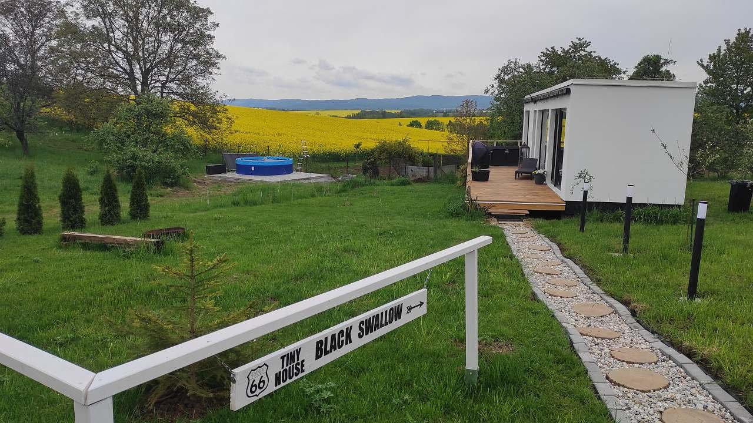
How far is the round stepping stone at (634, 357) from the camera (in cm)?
391.8
